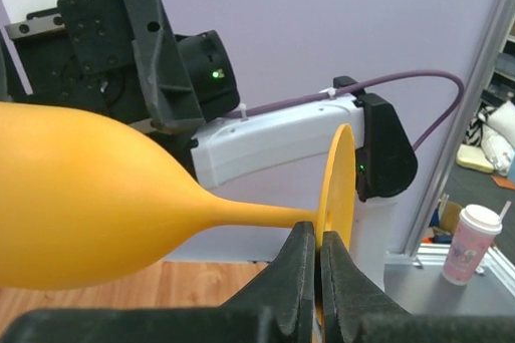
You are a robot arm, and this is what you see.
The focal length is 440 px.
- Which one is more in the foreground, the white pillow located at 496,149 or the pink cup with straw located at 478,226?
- the pink cup with straw
